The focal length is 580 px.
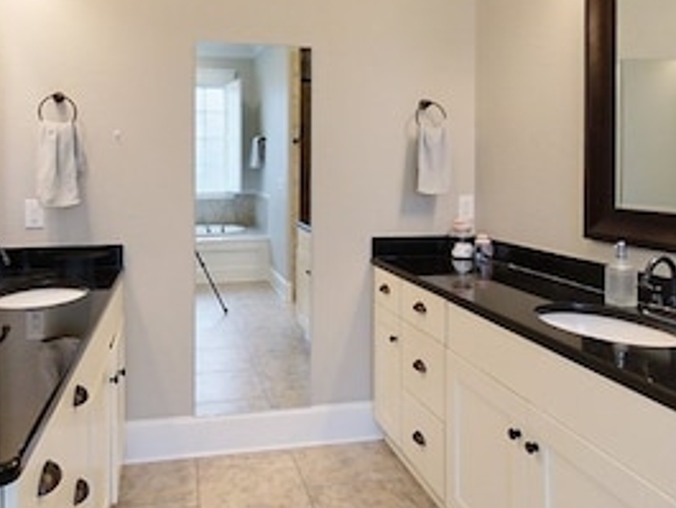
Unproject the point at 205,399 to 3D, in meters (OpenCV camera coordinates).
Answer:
(-0.63, 0.64, 2.69)

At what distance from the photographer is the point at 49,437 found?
1096mm

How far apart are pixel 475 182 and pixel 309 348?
1102 millimetres

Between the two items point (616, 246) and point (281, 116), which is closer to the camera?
point (616, 246)

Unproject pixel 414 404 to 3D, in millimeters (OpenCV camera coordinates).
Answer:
(267, 561, 2399)

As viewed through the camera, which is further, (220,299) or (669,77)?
(220,299)

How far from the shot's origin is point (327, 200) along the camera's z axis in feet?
8.70

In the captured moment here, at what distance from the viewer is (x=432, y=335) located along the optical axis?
2218 millimetres

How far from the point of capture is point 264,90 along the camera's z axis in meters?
2.63

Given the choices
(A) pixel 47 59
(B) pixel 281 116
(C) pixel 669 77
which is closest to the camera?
(C) pixel 669 77

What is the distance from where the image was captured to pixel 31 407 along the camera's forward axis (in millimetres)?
1060

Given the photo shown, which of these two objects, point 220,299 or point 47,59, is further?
point 220,299

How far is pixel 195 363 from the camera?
2.61 meters

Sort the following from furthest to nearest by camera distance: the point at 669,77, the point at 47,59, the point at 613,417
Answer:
the point at 47,59
the point at 669,77
the point at 613,417

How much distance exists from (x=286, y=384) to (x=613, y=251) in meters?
1.50

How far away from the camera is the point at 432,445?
226 centimetres

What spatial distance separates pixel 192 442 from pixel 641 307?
6.00ft

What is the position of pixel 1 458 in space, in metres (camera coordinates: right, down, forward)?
(-0.52, 0.31, 0.87)

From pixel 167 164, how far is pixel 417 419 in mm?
1444

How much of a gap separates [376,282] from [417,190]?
47 cm

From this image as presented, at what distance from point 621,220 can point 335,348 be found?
133 cm

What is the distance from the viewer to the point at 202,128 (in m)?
2.52

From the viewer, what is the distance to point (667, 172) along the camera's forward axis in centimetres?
185
